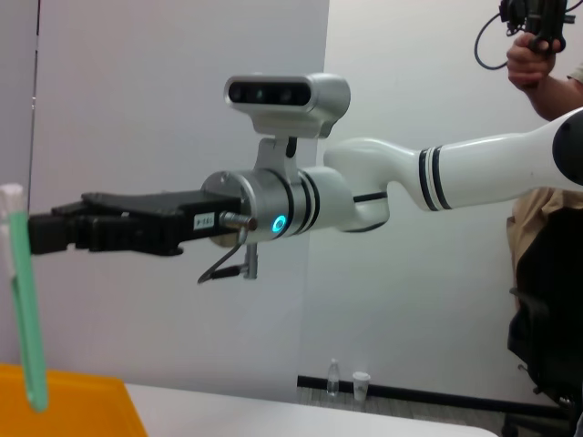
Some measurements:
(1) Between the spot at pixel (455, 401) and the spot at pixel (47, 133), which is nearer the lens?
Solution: The spot at pixel (47, 133).
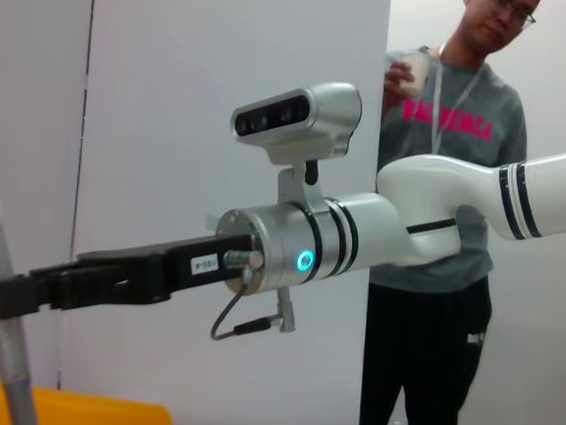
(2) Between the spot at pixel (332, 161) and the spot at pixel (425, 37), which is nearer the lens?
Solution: The spot at pixel (332, 161).
